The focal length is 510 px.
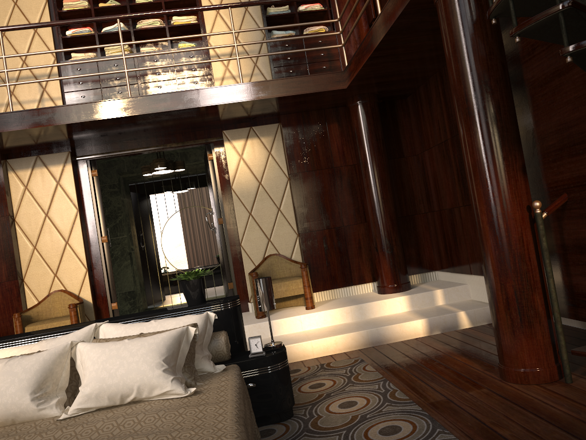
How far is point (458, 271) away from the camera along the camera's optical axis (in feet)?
15.5

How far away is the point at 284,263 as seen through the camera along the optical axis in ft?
16.4

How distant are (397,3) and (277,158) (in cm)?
233

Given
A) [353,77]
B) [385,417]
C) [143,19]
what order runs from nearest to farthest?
[385,417], [353,77], [143,19]

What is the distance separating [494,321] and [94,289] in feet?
12.6

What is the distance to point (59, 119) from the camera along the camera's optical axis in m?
4.26

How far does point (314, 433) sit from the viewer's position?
244cm

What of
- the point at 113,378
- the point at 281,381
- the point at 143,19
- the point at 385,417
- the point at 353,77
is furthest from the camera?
the point at 143,19

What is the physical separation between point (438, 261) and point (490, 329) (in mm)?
1301

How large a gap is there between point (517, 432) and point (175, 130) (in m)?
4.07

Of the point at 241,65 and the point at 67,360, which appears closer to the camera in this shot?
the point at 67,360

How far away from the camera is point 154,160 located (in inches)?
223

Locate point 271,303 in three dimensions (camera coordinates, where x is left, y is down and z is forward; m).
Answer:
(0.12, 0.46, 2.79)

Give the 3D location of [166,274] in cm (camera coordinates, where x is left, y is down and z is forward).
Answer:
(171, 73, 689)

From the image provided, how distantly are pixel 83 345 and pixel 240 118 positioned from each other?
3.25m

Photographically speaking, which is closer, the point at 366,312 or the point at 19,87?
the point at 366,312

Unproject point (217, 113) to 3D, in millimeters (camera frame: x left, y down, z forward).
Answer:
(702, -988, 4698)

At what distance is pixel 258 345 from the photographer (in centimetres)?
268

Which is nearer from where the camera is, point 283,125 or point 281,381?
point 281,381

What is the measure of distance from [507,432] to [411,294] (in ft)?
8.01

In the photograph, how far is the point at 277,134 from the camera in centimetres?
523

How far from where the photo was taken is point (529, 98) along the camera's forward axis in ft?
9.16

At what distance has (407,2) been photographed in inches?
118
